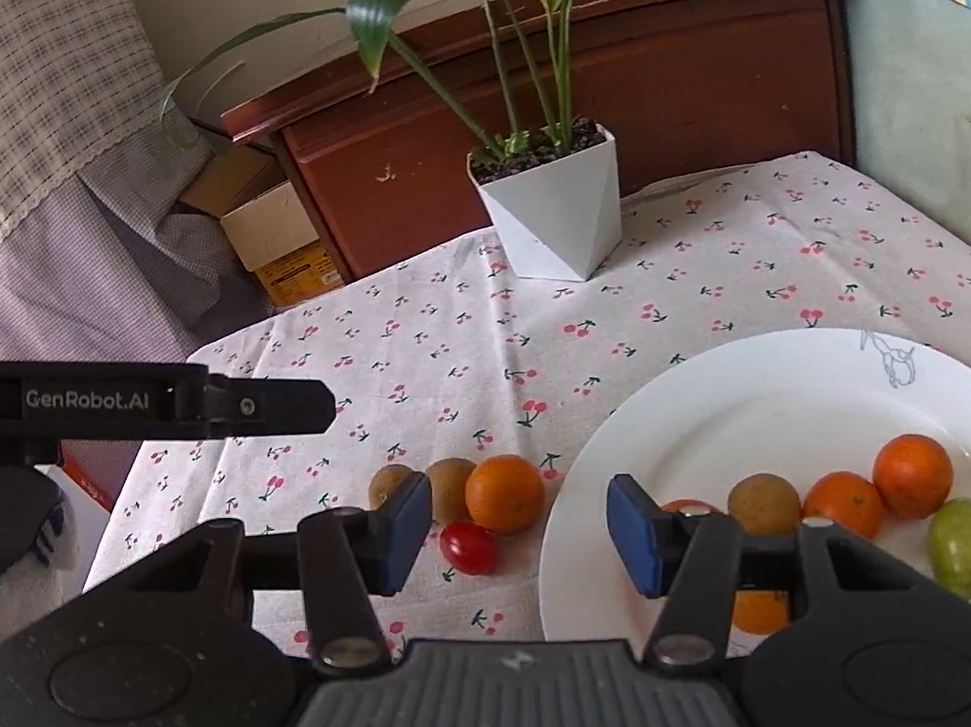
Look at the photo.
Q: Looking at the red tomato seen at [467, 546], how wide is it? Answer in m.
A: 0.023 m.
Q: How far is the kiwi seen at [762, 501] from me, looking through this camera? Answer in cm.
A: 16.9 cm.
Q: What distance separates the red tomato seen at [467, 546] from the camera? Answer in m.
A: 0.211 m.
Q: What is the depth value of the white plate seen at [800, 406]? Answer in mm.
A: 217 mm.
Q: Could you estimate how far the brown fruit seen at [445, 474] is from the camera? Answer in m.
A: 0.232 m.
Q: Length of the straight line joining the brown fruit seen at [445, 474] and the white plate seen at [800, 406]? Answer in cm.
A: 15.2 cm.
